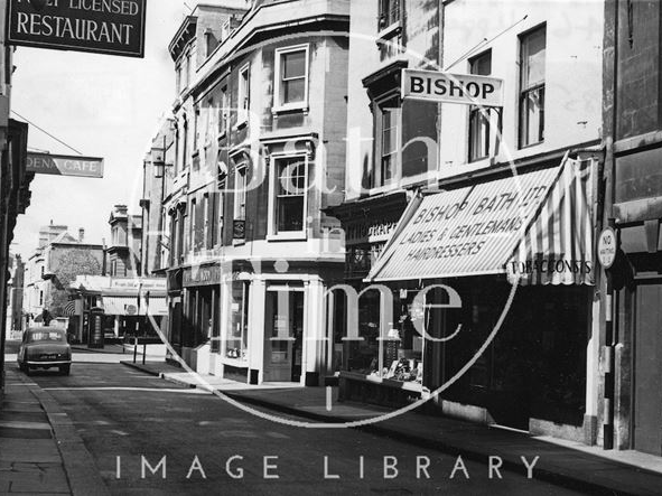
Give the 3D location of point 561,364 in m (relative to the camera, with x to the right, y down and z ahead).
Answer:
(3.90, 1.97, 15.71)

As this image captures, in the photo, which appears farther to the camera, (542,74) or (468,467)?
(542,74)

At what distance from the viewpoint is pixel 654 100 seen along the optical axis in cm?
1358

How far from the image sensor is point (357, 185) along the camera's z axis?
2427 centimetres

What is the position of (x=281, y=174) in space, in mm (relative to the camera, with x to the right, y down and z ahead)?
(-1598, -2396, 30101)

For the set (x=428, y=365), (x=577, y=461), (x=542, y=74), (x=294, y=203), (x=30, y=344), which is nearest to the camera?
(x=577, y=461)

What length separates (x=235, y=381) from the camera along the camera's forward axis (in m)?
31.4

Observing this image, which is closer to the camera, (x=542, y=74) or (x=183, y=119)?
(x=542, y=74)

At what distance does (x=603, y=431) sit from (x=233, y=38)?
23.1 metres

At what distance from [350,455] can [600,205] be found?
555cm

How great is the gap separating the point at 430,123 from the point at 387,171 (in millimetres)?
2572

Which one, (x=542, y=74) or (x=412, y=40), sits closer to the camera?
(x=542, y=74)

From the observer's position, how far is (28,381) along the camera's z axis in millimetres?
31336

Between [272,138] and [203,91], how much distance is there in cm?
903

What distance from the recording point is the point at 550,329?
52.9 ft

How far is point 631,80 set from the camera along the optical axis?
556 inches

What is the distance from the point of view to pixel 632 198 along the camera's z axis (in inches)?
553

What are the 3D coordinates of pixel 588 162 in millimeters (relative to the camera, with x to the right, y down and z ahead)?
(4123, -1363, 14890)

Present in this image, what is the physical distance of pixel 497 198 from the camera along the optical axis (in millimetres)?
16579

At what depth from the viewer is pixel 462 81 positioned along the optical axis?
16.9 m

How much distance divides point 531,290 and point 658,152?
4113 mm

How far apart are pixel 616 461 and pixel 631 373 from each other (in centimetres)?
165

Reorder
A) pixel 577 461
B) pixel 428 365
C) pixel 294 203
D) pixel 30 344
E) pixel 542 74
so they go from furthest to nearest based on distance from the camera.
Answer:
pixel 30 344 > pixel 294 203 > pixel 428 365 > pixel 542 74 > pixel 577 461
